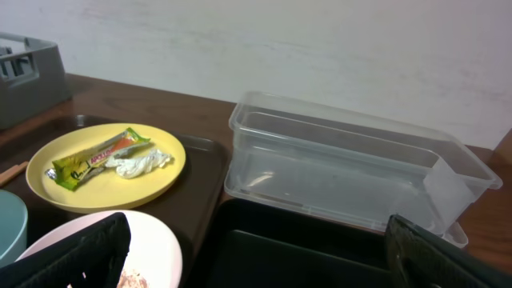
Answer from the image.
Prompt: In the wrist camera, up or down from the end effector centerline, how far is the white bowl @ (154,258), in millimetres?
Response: down 121 millimetres

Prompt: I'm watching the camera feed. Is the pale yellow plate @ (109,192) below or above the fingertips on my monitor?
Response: above

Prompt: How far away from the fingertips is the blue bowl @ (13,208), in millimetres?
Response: 256 millimetres

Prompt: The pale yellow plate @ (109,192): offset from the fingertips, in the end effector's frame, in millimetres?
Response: left 178 millimetres, down 115 millimetres, forward 188 millimetres

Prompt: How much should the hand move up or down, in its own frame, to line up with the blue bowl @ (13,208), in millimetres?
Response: down 78 millimetres

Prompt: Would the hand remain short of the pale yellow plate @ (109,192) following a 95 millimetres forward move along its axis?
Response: yes

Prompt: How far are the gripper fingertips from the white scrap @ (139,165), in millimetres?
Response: 297 millimetres

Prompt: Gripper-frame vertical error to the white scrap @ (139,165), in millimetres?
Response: down 101 millimetres

